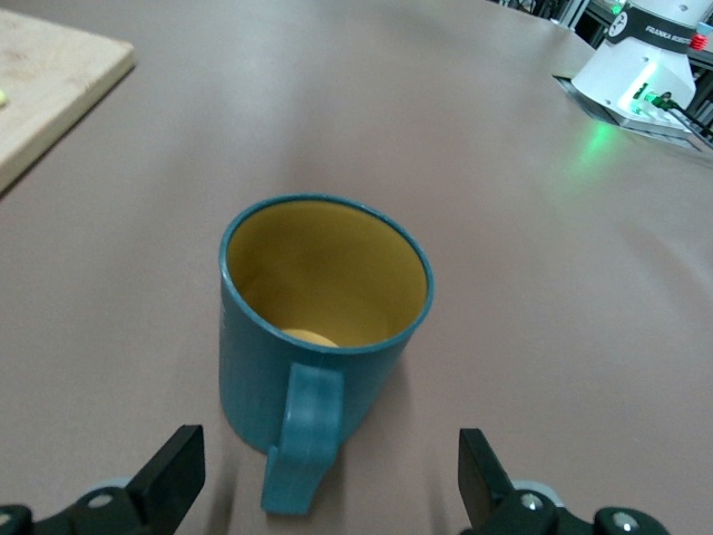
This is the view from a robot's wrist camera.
Give me the range from the camera to the cutting board located at x=58, y=69. I need it in mm. Format: JSON Answer: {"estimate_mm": 348}
The cup located at x=328, y=283 length in mm? Format: JSON Answer: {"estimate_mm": 115}
